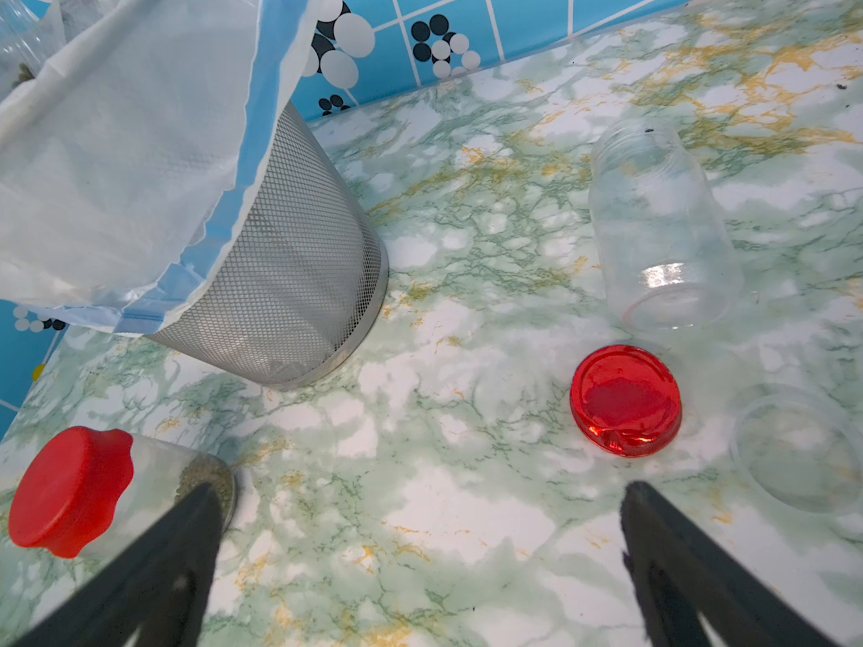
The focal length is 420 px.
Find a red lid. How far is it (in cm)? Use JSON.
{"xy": [77, 477], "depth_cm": 25.2}
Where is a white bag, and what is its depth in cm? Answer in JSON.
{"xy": [81, 210], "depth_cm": 18.9}
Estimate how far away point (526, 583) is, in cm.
24.6
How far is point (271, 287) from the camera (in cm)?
29.3
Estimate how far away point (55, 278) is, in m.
0.201
